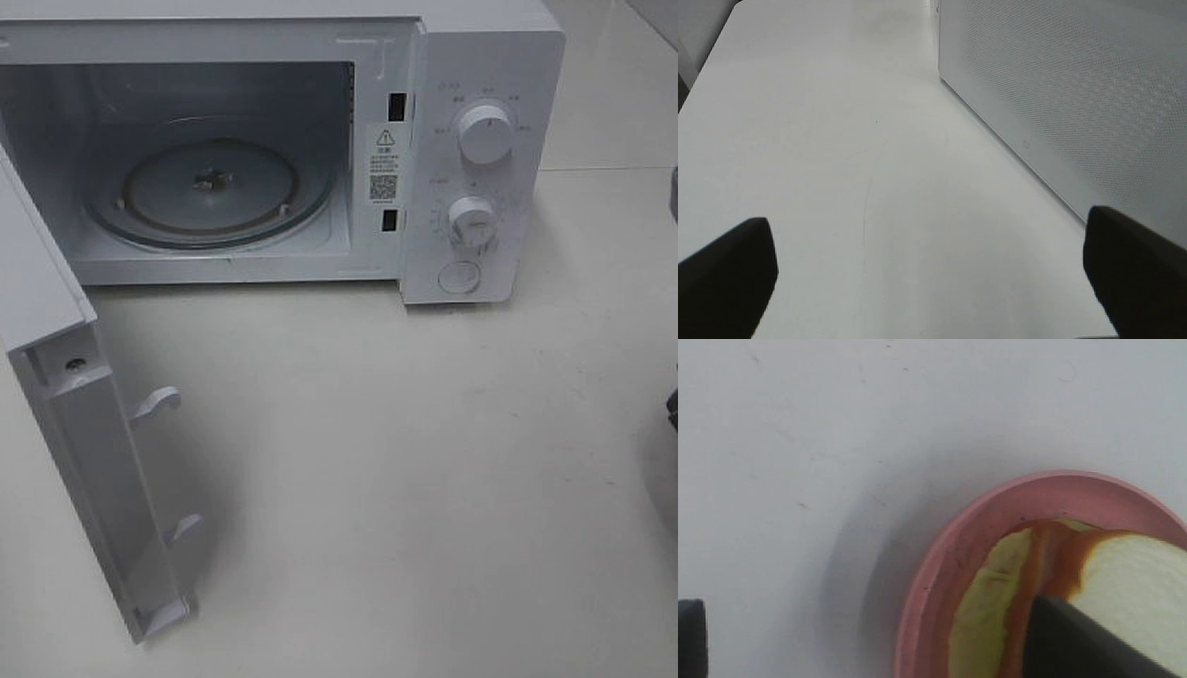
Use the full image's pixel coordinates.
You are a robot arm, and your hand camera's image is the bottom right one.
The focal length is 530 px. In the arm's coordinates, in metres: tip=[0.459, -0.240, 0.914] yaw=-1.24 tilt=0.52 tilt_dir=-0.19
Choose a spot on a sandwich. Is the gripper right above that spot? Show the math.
Sandwich: at (1136, 603)
Where the gripper would land: (776, 583)
Error right in the picture ≈ 0.170 m
Error up in the picture ≈ -0.009 m
Picture right, in the arm's axes = (cos(yaw), sin(yaw)) = (cos(-1.24), sin(-1.24)) = (0.325, -0.946)
Picture up, in the arm's axes = (-sin(yaw), cos(yaw)) = (0.946, 0.325)
Move = error right * picture right + error up * picture up = 0.170 * (0.325, -0.946) + (-0.009) * (0.946, 0.325) = (0.047, -0.164) m
Target = tip + move = (0.459, -0.240) + (0.047, -0.164) = (0.506, -0.404) m
Distance to move = sqrt(0.047^2 + (-0.164)^2) = 0.171 m
Lined up (within 0.02 m)? 0.171 >= 0.02, so no
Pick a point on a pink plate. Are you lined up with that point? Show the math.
Pink plate: at (925, 614)
Where the gripper would land: (776, 583)
Error right in the picture ≈ 0.076 m
Error up in the picture ≈ -0.016 m
Picture right, in the arm's axes = (cos(yaw), sin(yaw)) = (cos(-1.24), sin(-1.24)) = (0.325, -0.946)
Picture up, in the arm's axes = (-sin(yaw), cos(yaw)) = (0.946, 0.325)
Move = error right * picture right + error up * picture up = 0.076 * (0.325, -0.946) + (-0.016) * (0.946, 0.325) = (0.010, -0.077) m
Target = tip + move = (0.459, -0.240) + (0.010, -0.077) = (0.469, -0.317) m
Distance to move = sqrt(0.010^2 + (-0.077)^2) = 0.078 m
Lined up (within 0.02 m)? 0.078 >= 0.02, so no
